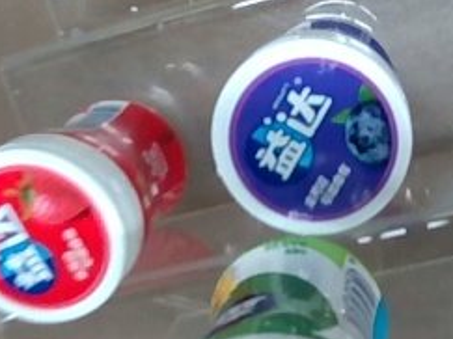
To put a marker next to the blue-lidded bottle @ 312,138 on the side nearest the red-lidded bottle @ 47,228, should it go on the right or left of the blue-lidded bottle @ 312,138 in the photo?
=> left
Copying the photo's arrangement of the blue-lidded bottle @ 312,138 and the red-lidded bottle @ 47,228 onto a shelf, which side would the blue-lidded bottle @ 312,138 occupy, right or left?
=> right
